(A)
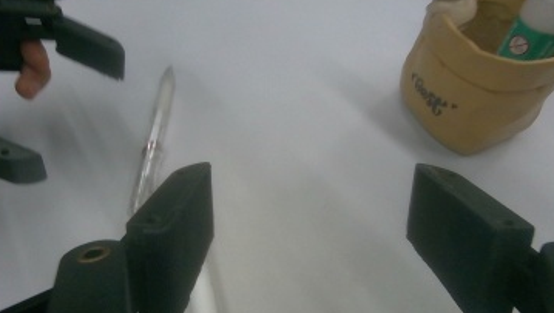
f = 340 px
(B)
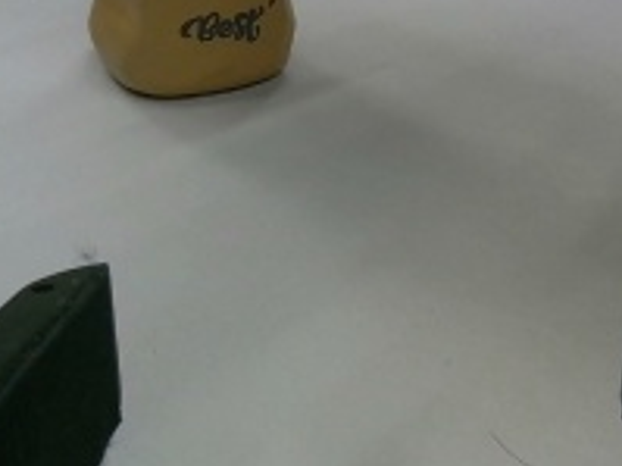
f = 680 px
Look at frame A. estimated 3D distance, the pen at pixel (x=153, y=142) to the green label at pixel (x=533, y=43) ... 23 cm.
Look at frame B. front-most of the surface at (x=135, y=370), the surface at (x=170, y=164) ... The surface at (x=135, y=370).
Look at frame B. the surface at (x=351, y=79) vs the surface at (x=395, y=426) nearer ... The surface at (x=395, y=426).
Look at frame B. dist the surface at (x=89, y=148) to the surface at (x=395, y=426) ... 15 cm.
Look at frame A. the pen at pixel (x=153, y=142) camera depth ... 24 cm.
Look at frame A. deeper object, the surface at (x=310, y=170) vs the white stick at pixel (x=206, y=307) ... The surface at (x=310, y=170).
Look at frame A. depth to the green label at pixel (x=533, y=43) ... 16 cm.
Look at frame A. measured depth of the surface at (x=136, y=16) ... 35 cm.
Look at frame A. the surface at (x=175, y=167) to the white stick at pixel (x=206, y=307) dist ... 10 cm.
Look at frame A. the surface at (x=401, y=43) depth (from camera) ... 28 cm.
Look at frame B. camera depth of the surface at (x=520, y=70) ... 33 cm.
